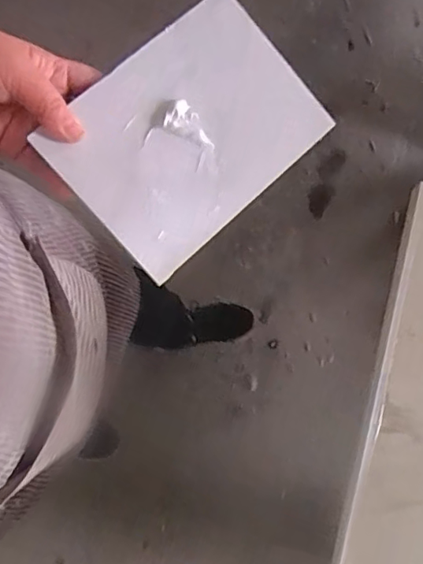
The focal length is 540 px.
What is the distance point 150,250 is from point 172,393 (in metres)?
0.95

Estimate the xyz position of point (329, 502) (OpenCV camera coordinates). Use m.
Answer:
(0.257, 0.481, 1.184)

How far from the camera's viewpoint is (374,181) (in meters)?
1.40

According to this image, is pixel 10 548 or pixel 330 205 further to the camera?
pixel 330 205

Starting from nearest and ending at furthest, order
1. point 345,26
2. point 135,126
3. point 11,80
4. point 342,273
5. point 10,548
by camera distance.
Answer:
point 11,80 → point 135,126 → point 10,548 → point 342,273 → point 345,26

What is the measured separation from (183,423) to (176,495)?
15.8cm

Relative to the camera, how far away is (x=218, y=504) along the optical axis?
1.21 m

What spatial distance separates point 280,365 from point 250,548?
0.41 m

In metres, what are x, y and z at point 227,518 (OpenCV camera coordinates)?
(0.035, 0.519, 1.194)

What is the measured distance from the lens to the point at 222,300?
4.333 feet

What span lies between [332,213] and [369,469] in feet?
3.57

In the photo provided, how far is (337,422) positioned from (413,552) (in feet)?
2.93

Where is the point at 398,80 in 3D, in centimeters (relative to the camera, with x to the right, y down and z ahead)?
(51.8, -55.8, 150.9)

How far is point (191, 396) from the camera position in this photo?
4.258ft

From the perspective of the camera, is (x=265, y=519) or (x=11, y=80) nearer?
(x=11, y=80)

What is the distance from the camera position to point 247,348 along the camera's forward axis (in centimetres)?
133.0

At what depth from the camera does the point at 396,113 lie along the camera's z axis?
4.737ft

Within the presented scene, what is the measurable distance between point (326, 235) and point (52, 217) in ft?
3.14

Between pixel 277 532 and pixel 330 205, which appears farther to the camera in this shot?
pixel 330 205

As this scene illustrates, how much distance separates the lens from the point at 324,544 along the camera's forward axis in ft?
3.75

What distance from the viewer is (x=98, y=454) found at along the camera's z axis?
1.17m

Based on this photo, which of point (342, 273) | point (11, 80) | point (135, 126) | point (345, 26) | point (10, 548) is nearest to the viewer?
point (11, 80)

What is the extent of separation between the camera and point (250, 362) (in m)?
1.32
